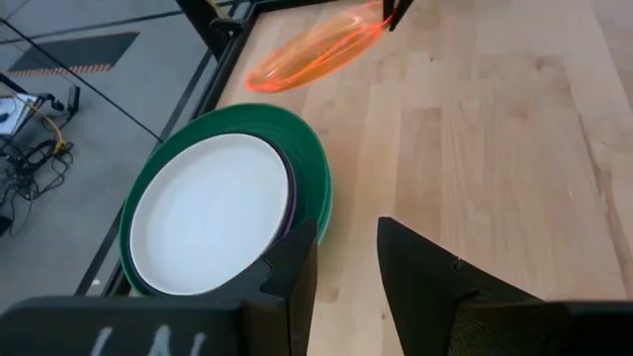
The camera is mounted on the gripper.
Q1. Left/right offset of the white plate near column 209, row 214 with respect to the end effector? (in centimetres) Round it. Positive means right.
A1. -13

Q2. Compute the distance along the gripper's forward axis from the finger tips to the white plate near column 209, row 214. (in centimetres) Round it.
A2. 23

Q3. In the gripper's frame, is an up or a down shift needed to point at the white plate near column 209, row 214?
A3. down

